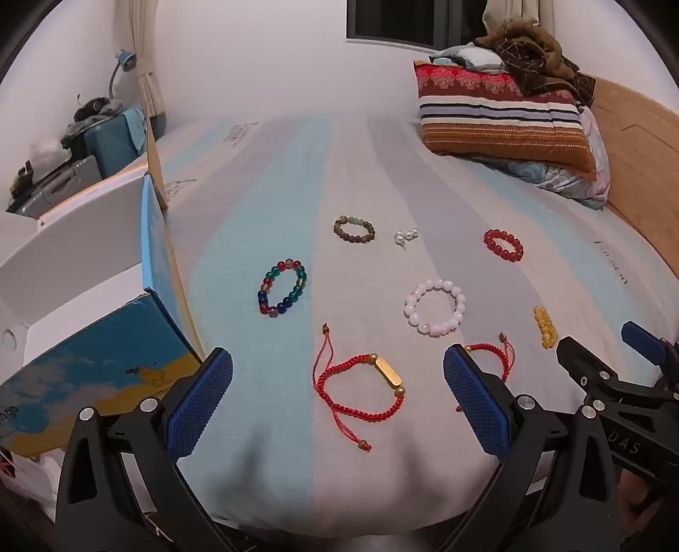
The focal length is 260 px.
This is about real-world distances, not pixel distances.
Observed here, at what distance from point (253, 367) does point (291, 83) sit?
125.2 centimetres

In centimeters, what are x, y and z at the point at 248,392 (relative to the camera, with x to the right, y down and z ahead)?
(-7.3, 9.4, 19.1)

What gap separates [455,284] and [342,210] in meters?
0.212

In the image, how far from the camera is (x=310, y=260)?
0.308 meters

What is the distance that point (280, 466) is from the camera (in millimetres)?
150

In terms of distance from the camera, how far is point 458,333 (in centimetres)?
23.7

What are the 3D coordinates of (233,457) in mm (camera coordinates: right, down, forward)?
(-78, 134, 150)

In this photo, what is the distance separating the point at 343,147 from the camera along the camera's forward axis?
742mm

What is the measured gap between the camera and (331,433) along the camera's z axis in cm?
17.0

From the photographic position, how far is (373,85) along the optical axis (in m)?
0.979

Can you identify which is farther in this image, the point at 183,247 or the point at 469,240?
the point at 469,240

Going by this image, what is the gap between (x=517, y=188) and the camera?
1.978 ft

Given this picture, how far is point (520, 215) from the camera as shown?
453 millimetres

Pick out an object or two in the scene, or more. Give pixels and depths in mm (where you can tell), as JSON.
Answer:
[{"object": "gold bar", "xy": [388, 372], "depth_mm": 199}, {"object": "pink bead bracelet", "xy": [435, 308]}, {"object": "lamp", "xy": [123, 64]}]

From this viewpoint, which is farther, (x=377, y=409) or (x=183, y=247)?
(x=183, y=247)

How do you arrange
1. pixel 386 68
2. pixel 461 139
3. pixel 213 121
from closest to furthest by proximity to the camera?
pixel 461 139 → pixel 386 68 → pixel 213 121

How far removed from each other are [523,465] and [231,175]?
0.672m

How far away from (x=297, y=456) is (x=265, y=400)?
53 mm
